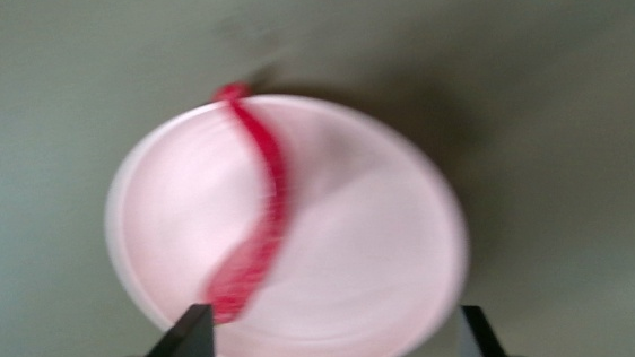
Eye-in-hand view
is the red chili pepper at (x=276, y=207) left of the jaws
yep

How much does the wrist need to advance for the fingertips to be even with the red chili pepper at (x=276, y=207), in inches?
4.1 in

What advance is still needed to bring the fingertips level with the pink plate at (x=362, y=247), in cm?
11.3 cm

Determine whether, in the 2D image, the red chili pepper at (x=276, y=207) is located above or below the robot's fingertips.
above

